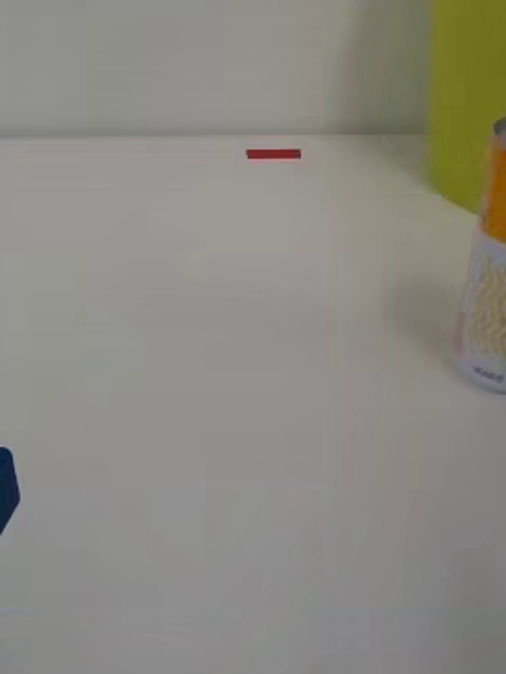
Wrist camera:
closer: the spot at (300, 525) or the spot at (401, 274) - The spot at (300, 525).
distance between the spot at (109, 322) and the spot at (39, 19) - 297 mm.
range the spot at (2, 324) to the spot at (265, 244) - 173 mm.
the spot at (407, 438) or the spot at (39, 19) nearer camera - The spot at (407, 438).
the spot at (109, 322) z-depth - 425 mm.
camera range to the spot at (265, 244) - 489 mm.
